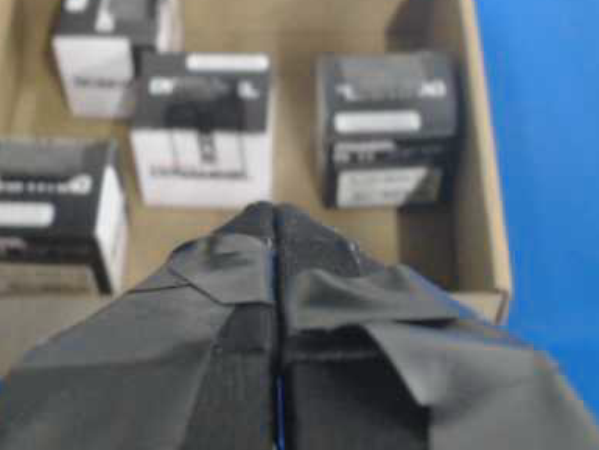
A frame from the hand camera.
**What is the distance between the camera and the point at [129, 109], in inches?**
17.5 in

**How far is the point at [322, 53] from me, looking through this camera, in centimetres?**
47.5 cm

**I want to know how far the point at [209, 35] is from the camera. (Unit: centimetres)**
48.1 cm

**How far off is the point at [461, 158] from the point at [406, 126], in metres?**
0.028 m

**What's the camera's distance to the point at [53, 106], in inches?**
17.8 in

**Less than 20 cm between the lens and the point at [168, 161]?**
nope

